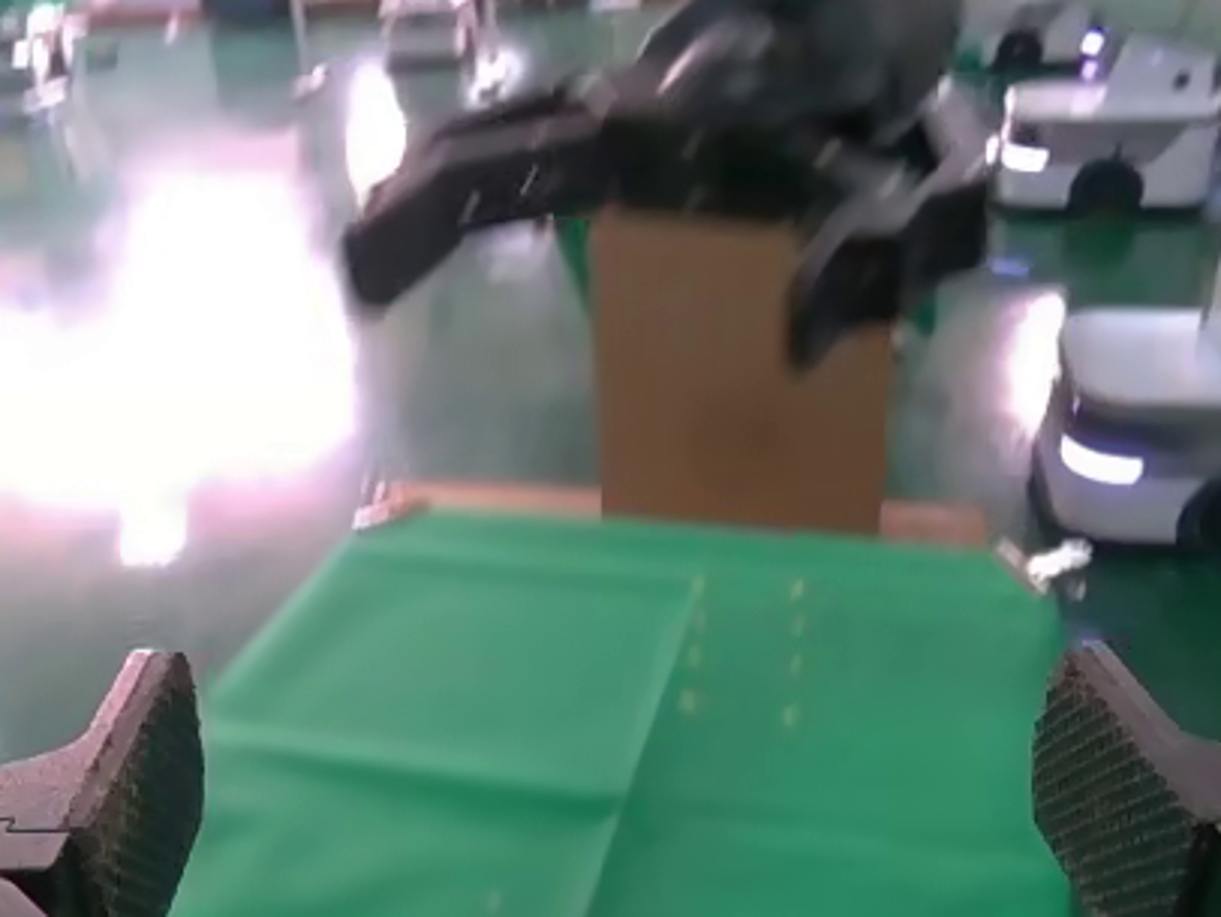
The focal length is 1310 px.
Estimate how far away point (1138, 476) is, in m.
2.218
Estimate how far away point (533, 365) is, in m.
3.188
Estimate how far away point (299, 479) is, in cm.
270.0
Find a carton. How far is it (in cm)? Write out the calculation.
Position in the image: (729, 368)
Edges: (596, 361), (893, 383)
Apparent size = √((893 - 596)² + (383 - 361)²) = 298 px
Physical size ≈ 39.3 cm
Depth = focal length · physical size / apparent size = 1310 · 39.3 / 298 = 172.8 cm
